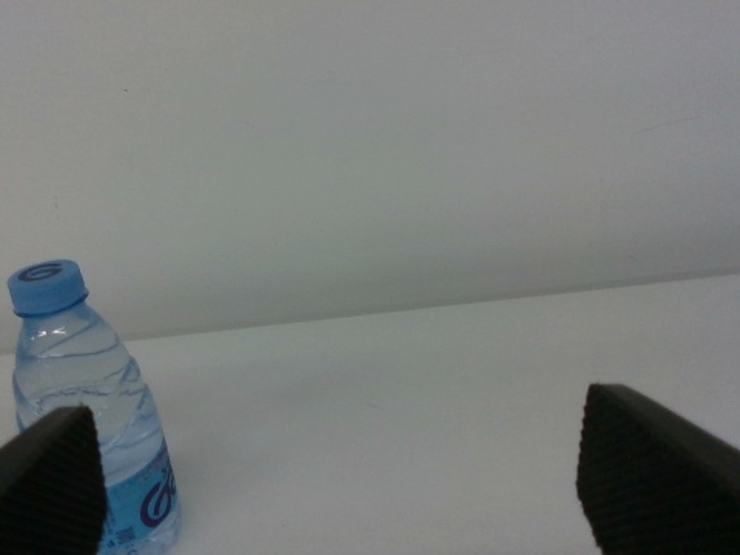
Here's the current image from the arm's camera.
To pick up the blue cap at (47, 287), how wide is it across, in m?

about 0.033m

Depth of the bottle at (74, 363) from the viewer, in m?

about 0.325m

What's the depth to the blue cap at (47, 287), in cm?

about 32.5cm

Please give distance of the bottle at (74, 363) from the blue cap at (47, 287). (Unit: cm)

about 3.7cm

